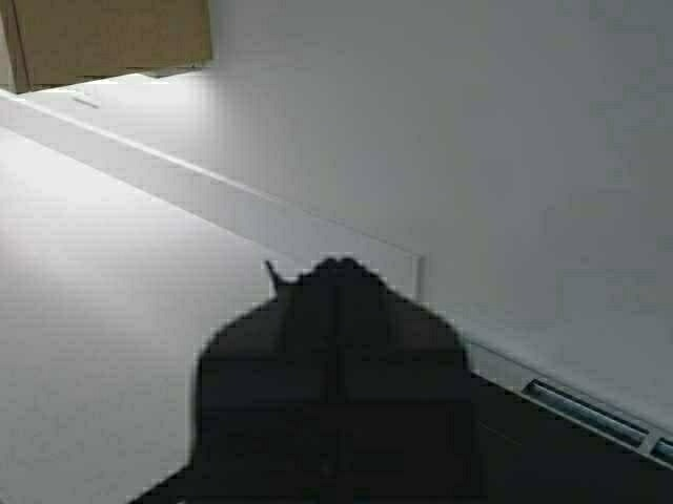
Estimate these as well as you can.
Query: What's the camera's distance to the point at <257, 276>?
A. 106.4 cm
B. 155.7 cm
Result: A. 106.4 cm
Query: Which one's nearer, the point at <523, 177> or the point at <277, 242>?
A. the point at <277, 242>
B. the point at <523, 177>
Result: B. the point at <523, 177>
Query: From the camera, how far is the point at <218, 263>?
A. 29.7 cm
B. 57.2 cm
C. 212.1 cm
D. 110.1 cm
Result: D. 110.1 cm
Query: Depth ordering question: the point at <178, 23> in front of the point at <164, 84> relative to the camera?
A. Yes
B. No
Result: A. Yes
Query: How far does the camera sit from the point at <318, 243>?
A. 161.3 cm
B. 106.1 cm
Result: B. 106.1 cm
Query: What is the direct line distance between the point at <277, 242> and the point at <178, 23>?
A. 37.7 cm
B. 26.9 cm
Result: A. 37.7 cm
